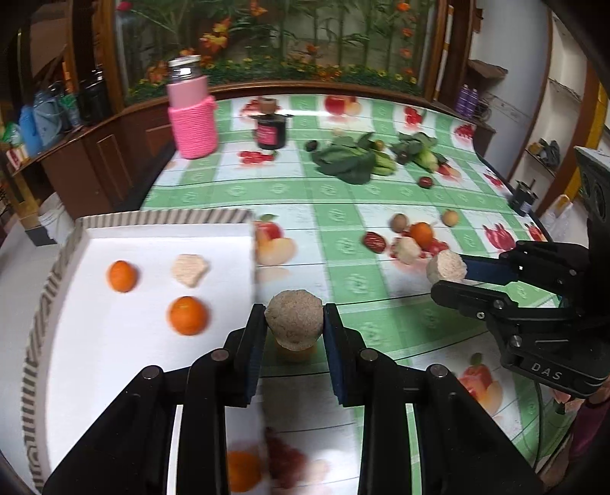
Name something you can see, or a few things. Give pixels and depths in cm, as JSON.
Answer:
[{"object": "white striped-rim tray", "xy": [152, 243], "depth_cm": 22.7}, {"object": "pink knit-sleeved jar", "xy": [192, 114], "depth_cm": 30.4}, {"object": "dark jar", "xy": [271, 131], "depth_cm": 36.4}, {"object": "dark red fruit", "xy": [426, 182], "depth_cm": 33.0}, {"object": "beige rough chunk", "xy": [293, 318], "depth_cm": 10.7}]

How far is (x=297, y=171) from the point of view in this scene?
0.34 meters

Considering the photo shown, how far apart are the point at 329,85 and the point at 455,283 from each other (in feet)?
3.95

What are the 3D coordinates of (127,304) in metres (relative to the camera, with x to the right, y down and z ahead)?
(-0.158, 0.052, 0.178)

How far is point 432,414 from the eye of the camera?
49mm

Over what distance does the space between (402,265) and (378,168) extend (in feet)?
0.60

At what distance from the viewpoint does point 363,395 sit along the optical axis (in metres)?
0.07

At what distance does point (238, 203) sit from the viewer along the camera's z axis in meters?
0.29

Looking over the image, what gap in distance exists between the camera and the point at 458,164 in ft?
1.44

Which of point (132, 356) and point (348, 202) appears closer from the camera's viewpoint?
point (132, 356)

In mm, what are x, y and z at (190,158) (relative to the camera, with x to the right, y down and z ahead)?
(-184, -163, 371)

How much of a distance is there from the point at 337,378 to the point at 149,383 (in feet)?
0.22

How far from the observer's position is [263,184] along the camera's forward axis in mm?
319

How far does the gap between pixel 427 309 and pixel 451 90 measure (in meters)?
1.68

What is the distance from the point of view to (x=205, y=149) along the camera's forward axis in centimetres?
36.5

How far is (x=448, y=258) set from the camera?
133 millimetres

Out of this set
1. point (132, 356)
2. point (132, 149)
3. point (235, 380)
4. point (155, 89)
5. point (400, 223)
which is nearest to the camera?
point (235, 380)

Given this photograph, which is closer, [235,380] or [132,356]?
[235,380]
